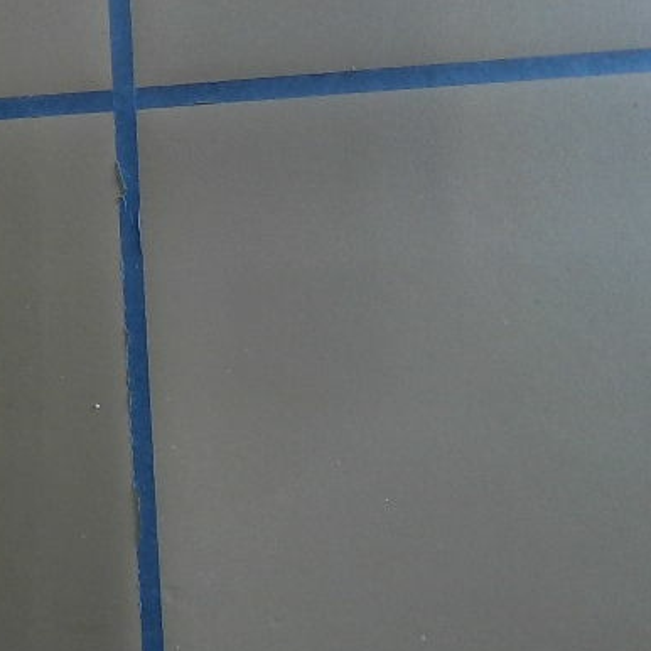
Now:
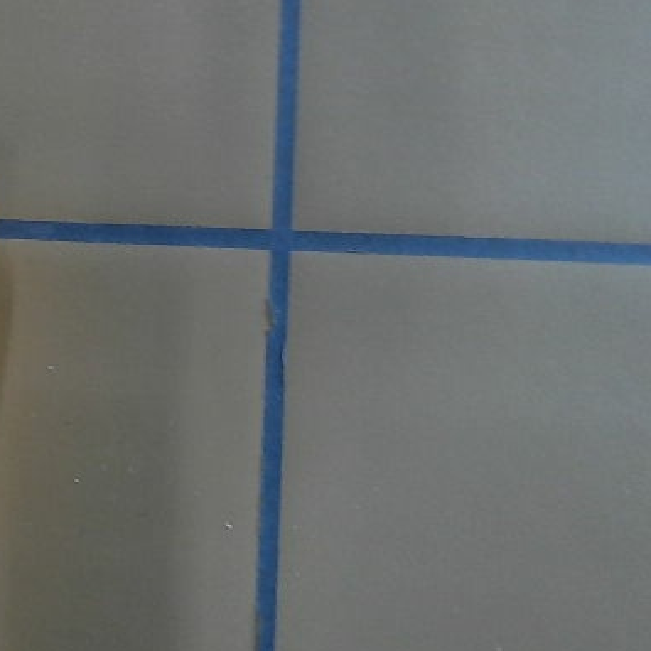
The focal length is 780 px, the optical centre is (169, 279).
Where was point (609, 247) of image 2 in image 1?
[469, 67]
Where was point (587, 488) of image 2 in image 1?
[466, 324]
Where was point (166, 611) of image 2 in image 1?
[43, 502]
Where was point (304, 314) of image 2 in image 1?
[156, 176]
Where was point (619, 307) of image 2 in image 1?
[485, 130]
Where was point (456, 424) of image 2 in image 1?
[324, 273]
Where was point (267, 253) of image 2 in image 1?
[111, 116]
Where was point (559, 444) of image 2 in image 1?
[433, 281]
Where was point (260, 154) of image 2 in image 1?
[93, 9]
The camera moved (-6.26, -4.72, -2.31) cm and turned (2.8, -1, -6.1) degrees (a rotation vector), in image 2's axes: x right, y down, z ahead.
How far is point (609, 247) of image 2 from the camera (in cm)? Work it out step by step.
Match in image 1: (469, 67)
Lens distortion: small
Without the rotation = (469, 67) rotated by (-2.8, 1, 6.1) degrees = (500, 139)
Disparity in x = 500 - 609 = -109 px
Pixels from centre = 500 - 169 = 331 px
Depth = (focal length × move right - pixels from centre × move ahead) / disparity = (780 × (-6.26) - 331 × (-2.31)) / (-109) = (-4882.8 - (-764.61)) / (-109) = -4118.19 / (-109) = 37.8 cm
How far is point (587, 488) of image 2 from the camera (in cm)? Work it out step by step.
Match in image 1: (466, 324)
Lens distortion: small
Without the rotation = (466, 324) rotated by (-2.8, 1, 6.1) degrees = (475, 395)
Disparity in x = 475 - 587 = -112 px
Pixels from centre = 475 - 169 = 306 px
Depth = (focal length × move right - pixels from centre × move ahead) / disparity = (780 × (-6.26) - 306 × (-2.31)) / (-112) = (-4882.8 - (-706.86)) / (-112) = -4175.94 / (-112) = 37.3 cm
